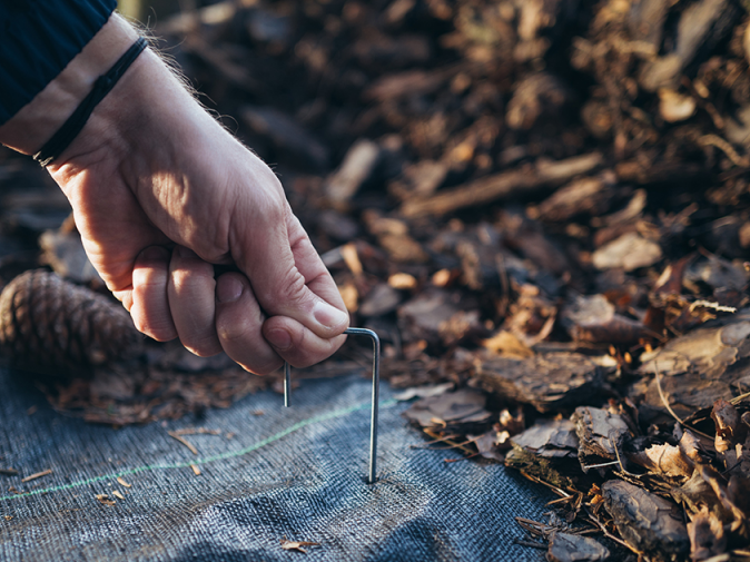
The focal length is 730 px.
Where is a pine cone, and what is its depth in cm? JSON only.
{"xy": [60, 325], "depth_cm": 42.7}
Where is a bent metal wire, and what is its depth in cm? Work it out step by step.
Position in the image: (375, 394)
Opposite edges: (345, 329), (374, 482)
Span in pixels = sqrt((374 - 345)^2 + (482 - 329)^2) = 156 px
Real span: about 7.4 cm
Distance = focal length * real span / span in pixels = 730 * 7.4 / 156 = 34.6 cm
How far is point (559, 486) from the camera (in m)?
0.348
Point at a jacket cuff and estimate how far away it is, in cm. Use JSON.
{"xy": [20, 59], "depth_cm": 31.4}
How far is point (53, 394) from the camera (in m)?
0.432
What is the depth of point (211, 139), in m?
0.332
